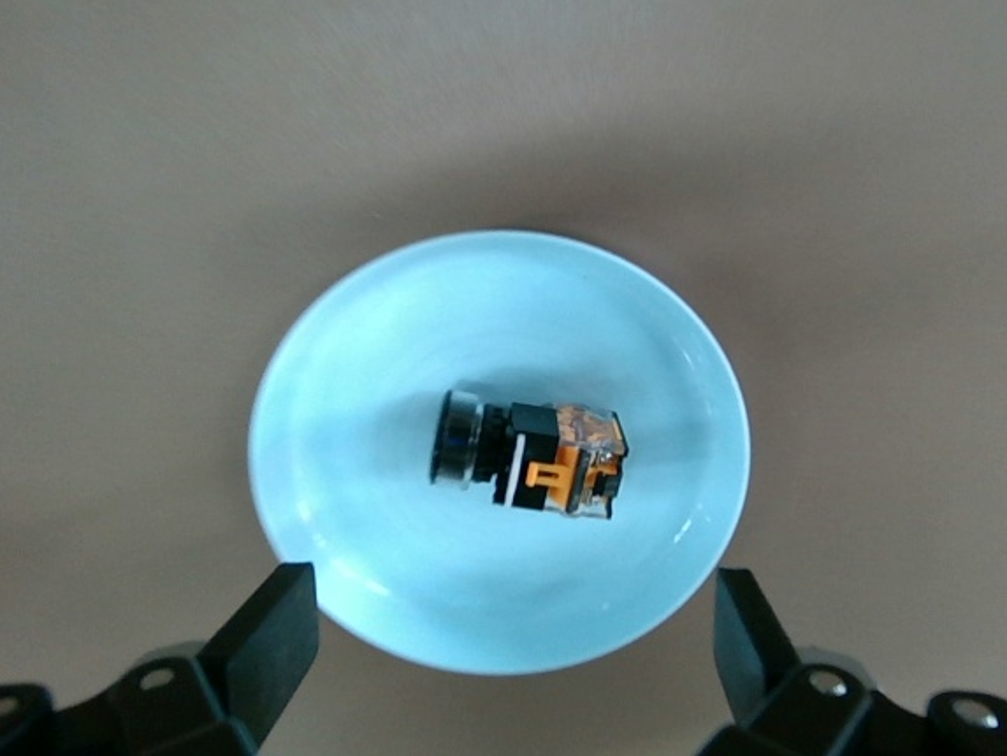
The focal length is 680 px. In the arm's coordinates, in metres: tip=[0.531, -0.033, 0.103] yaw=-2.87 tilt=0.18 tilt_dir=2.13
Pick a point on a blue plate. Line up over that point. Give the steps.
Blue plate: pixel (454, 581)
Where the gripper would land: (521, 450)
Error right in the picture ≈ -0.032 m
Error up in the picture ≈ -0.078 m
Picture right, in the arm's axes = (cos(yaw), sin(yaw)) = (cos(-2.87), sin(-2.87)) = (-0.963, -0.268)
Picture up, in the arm's axes = (-sin(yaw), cos(yaw)) = (0.268, -0.963)
Move = error right × picture right + error up × picture up = -0.032 × (-0.963, -0.268) + (-0.078) × (0.268, -0.963) = (0.010, 0.084) m
New position = tip + move = (0.531, -0.033) + (0.010, 0.084) = (0.541, 0.051) m
Length of the move = √(0.010² + 0.084²) = 0.085 m
Lined up already (within 0.02 m)? 0.085 ≥ 0.02, so no
